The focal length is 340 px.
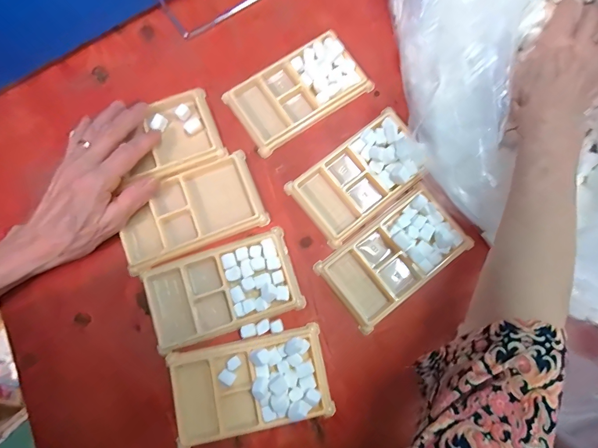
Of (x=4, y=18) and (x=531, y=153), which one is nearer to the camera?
(x=531, y=153)

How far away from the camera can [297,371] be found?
301mm

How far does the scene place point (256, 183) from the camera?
1.115 ft

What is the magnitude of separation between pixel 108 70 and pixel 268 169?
0.205m

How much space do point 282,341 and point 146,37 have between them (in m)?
0.344

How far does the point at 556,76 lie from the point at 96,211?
16.50 inches

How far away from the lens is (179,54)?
0.361m

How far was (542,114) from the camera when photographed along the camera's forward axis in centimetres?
27.0

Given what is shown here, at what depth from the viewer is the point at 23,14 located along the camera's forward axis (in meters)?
0.298

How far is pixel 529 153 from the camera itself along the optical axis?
0.262m

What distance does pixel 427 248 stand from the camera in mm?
315

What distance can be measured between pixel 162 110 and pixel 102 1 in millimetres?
120

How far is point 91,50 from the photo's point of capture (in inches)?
14.30

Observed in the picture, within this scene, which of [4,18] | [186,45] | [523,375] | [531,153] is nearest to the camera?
[523,375]

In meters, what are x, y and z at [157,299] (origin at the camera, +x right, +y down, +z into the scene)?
(-0.131, 0.071, 0.320)

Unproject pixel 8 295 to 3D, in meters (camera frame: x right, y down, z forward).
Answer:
(-0.266, 0.066, 0.320)

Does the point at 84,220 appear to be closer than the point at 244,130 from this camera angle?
Yes

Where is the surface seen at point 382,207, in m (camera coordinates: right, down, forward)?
(0.083, -0.017, 0.329)

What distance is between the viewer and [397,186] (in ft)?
1.069

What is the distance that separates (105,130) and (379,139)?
258mm

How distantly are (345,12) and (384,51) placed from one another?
0.063 metres

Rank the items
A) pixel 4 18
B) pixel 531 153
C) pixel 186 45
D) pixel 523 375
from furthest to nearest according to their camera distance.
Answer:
pixel 186 45, pixel 4 18, pixel 531 153, pixel 523 375
